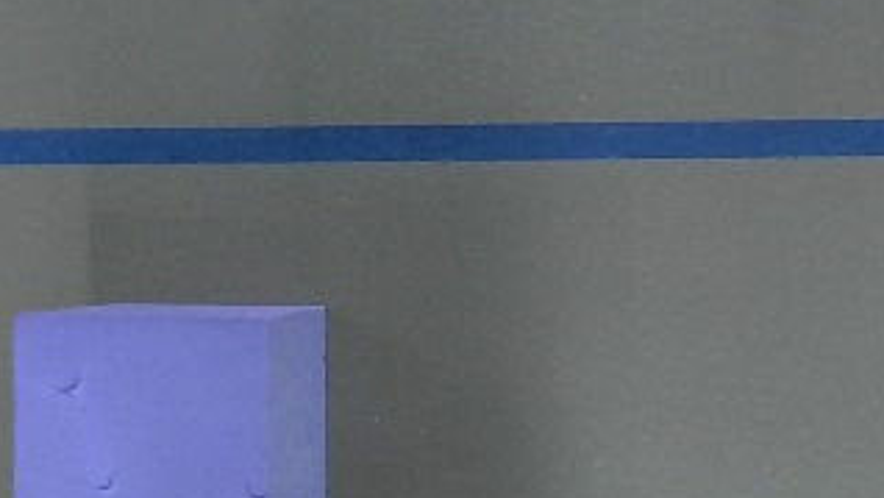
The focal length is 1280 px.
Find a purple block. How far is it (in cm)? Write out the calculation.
Pixel: (165, 438)
Edge pixels: (15, 439), (326, 439)
Size in pixels = 326 - 15 = 311 px
Physical size ≈ 7.9 cm
Distance from the camera = focal length × physical size / size in pixels = 1280 × 7.9 / 311 = 32.5 cm
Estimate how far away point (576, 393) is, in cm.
35.0
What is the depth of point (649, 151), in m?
0.346
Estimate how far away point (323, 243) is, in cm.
35.3
